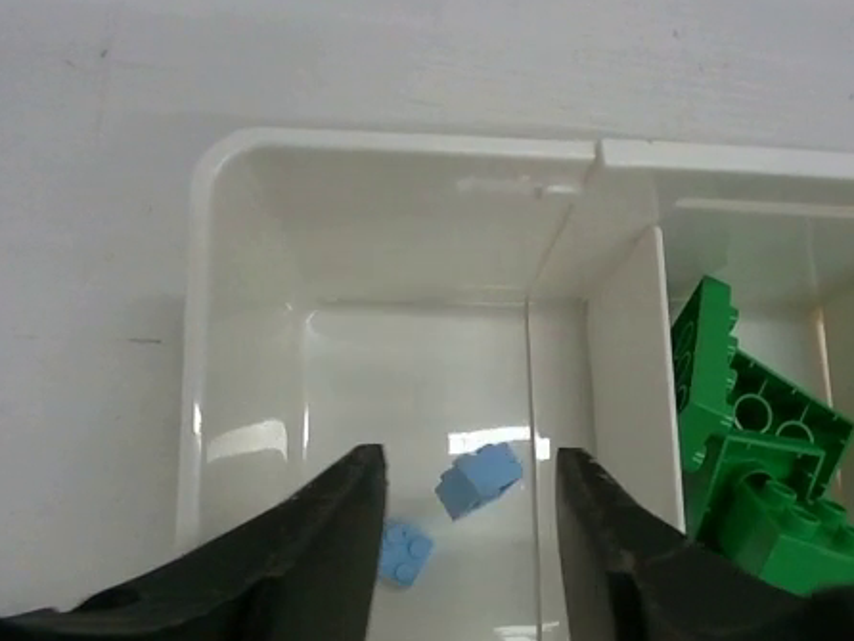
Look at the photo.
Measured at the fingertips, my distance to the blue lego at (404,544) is 0.09 m.
